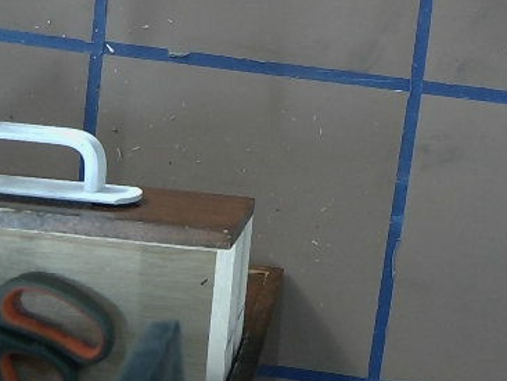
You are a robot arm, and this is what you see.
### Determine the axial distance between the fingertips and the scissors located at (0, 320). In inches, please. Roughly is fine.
Around 6 in to go.

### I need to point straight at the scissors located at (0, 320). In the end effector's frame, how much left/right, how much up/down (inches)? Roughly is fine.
Move 7 in left and 3 in down.

